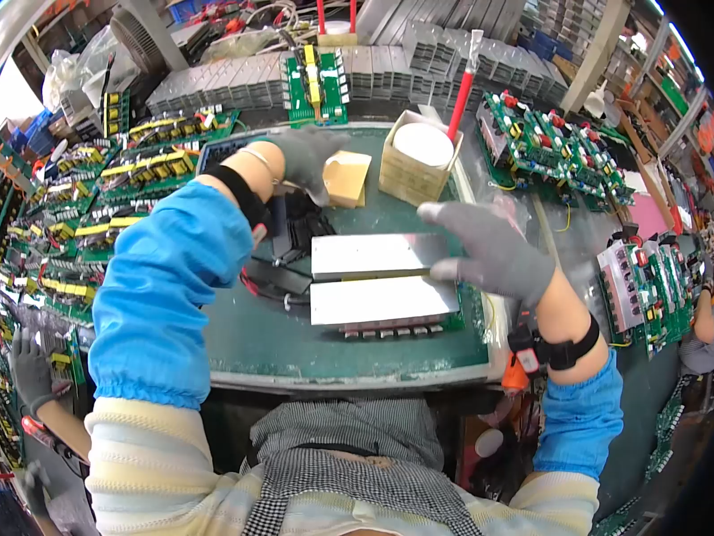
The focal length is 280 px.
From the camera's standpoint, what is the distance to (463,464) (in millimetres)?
645

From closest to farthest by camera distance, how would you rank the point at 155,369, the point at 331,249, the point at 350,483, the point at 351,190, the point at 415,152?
1. the point at 155,369
2. the point at 350,483
3. the point at 331,249
4. the point at 415,152
5. the point at 351,190

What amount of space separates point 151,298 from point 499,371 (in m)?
0.440

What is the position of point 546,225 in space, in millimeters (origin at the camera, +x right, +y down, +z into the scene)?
(390, -84, 459)

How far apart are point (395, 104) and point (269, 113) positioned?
0.981 ft

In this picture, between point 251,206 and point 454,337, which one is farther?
point 454,337

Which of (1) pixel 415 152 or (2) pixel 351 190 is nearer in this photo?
(1) pixel 415 152

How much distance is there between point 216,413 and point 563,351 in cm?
115.6

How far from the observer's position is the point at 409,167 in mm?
386

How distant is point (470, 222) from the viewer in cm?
25.2

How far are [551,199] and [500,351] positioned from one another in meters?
0.371

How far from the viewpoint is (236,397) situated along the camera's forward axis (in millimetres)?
1011

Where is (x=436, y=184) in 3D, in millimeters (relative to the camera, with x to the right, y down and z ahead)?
(120, -123, 385)

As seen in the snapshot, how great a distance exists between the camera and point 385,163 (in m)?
0.399

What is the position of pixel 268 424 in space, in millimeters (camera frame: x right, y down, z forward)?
(-166, 311, 455)

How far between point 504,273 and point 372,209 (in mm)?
271

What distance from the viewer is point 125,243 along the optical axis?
179 mm

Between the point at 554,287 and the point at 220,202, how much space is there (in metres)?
0.317

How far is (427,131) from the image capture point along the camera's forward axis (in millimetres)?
392

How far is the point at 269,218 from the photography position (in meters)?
0.433

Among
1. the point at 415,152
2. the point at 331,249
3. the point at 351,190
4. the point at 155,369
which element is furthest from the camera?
the point at 351,190

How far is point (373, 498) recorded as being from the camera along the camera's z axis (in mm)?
182
